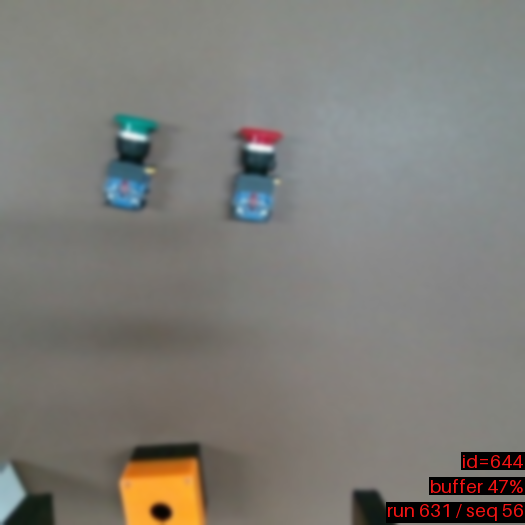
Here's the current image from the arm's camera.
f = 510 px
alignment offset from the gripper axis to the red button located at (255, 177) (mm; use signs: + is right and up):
[+30, +147]
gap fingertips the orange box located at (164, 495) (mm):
349
